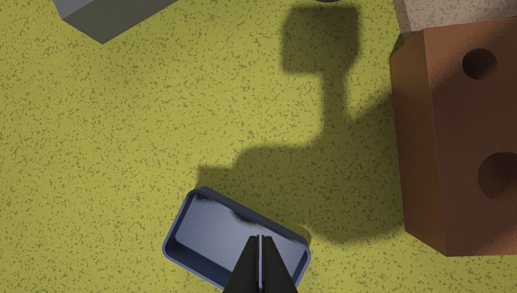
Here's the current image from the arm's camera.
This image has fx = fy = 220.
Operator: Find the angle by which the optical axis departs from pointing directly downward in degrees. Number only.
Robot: 6
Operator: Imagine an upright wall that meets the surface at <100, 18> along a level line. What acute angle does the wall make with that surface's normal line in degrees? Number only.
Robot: 90
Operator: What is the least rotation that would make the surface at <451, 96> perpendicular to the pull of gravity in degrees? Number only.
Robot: 0
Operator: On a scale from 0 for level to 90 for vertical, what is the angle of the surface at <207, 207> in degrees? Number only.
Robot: 0
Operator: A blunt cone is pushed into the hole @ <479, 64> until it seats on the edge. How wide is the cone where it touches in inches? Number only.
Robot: 0.6
